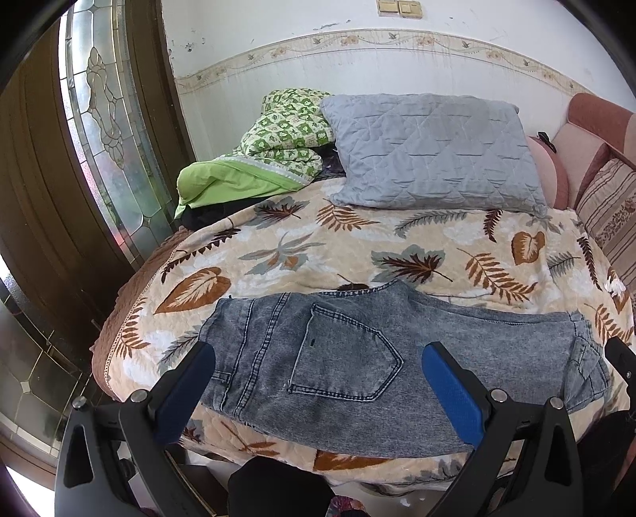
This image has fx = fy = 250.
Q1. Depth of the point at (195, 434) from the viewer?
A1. Roughly 9.9 inches from the viewpoint.

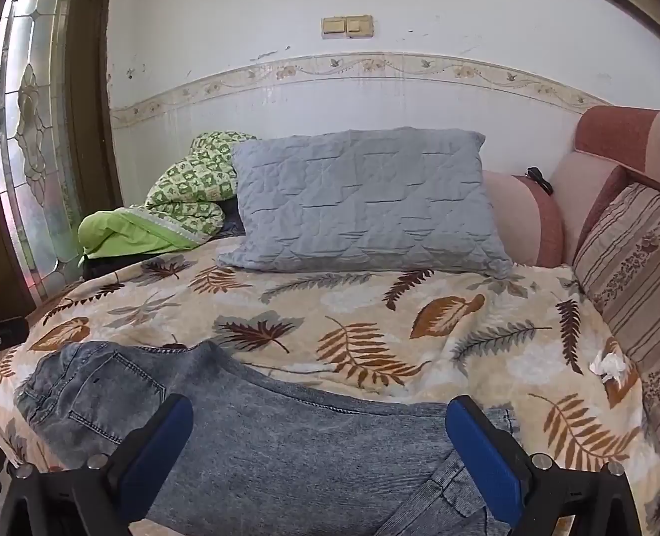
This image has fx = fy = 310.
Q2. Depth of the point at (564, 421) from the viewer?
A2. Roughly 10.4 inches from the viewpoint.

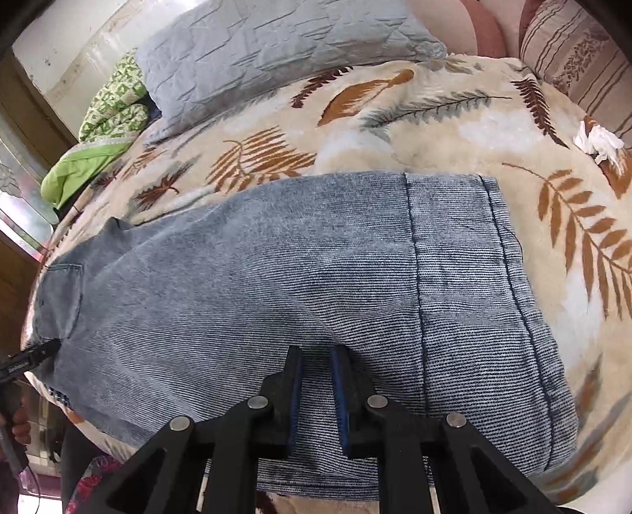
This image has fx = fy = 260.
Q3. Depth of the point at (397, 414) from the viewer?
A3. Roughly 2.6 inches from the viewpoint.

